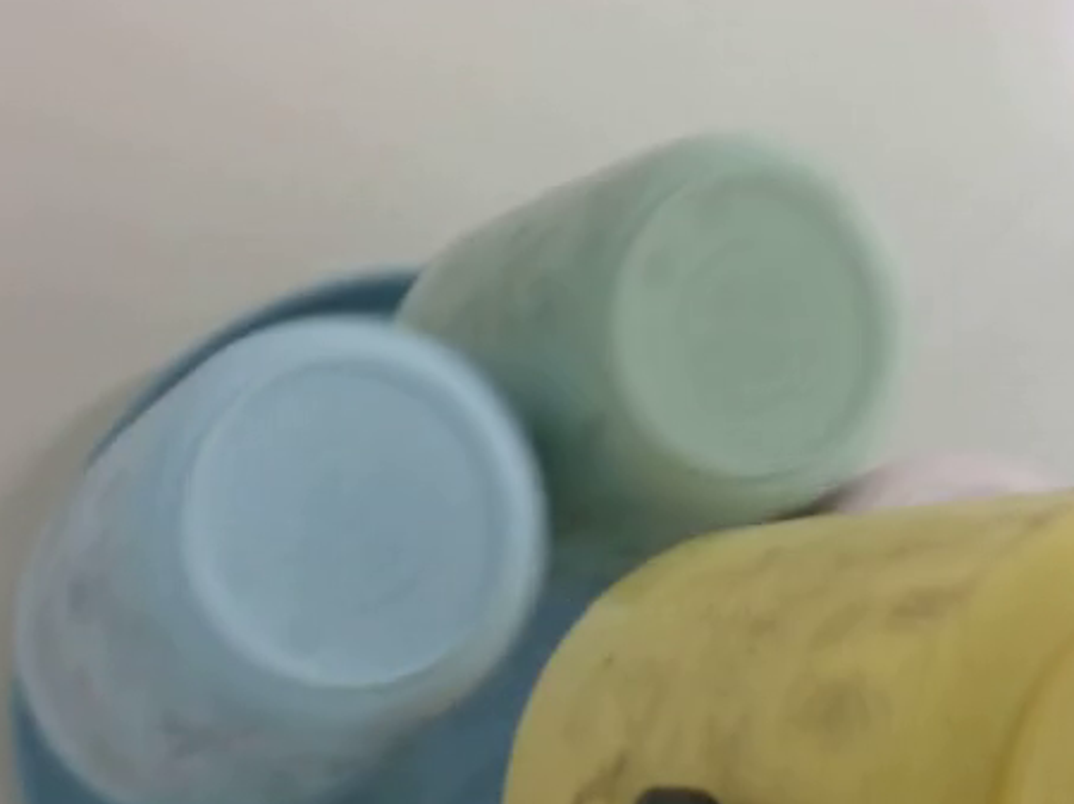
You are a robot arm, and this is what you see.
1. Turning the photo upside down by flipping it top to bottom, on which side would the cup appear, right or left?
left
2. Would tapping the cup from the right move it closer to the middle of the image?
no
